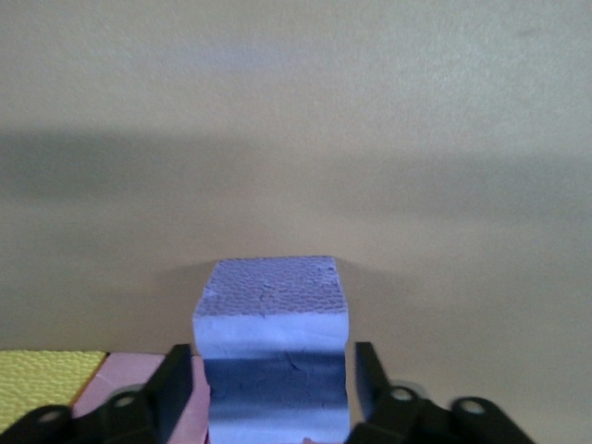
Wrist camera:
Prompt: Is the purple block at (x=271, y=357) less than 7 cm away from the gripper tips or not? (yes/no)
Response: yes

